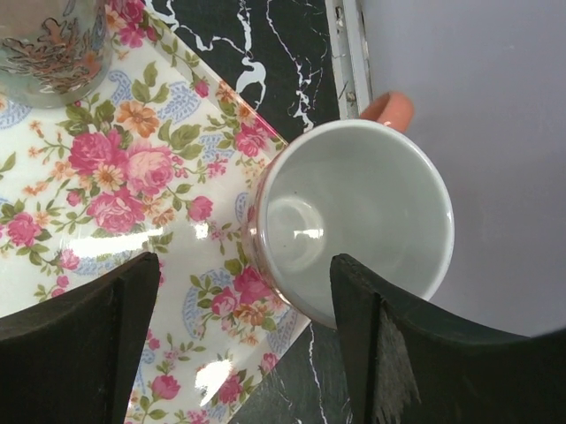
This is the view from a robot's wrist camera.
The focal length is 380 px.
Q: What's the remaining forward stroke to the floral tray seen at [36, 193]? [cm] Just the number.
A: 7
Q: Is the gripper to the left of the floral tray seen at [36, 193] in the image? True or false?
A: False.
Q: From the wrist camera, does the cup seen at [348, 198] show up left or right of the gripper?
A: right
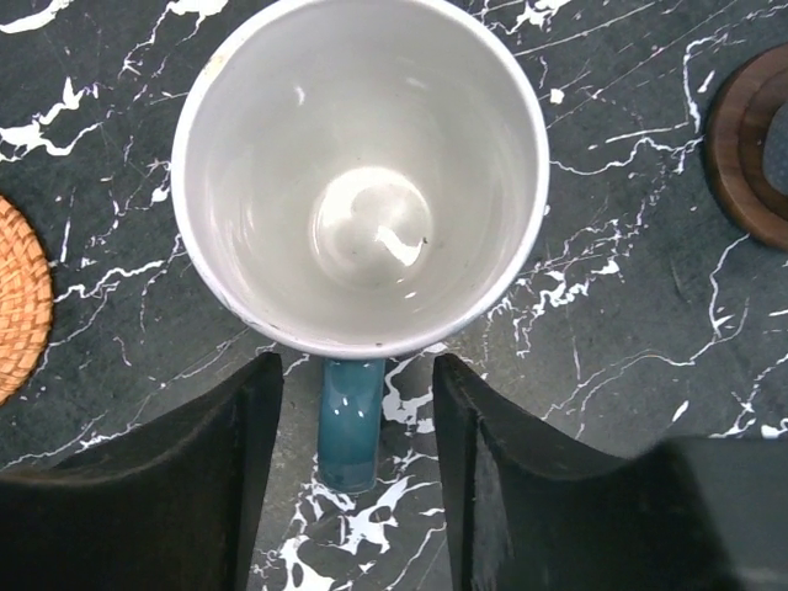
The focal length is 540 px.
Q: What's the remaining forward stroke to the dark wooden coaster seen at [775, 216]? [cm] Just the number.
A: 8
Q: Is the gripper to the left of the dark wooden coaster seen at [775, 216] in the image? True or false?
A: True.
